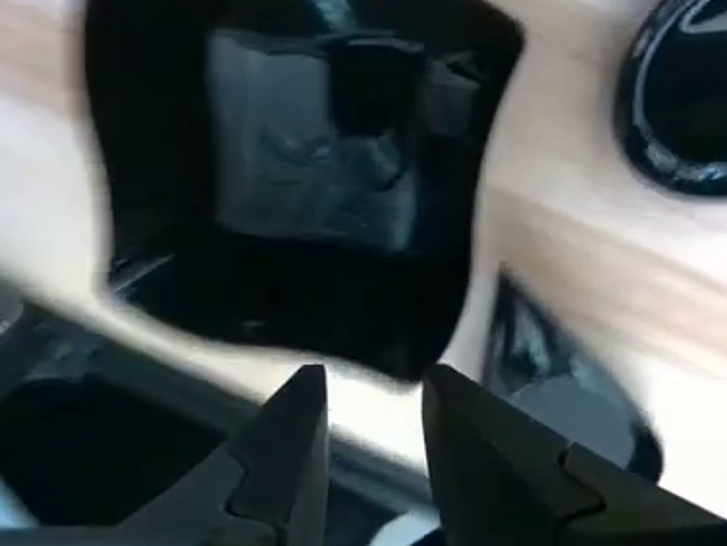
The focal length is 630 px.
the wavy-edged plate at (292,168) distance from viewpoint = 16.6cm
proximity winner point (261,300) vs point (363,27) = Point (363,27)
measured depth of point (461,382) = 9.9cm
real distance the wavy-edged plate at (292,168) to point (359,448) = 9.6cm
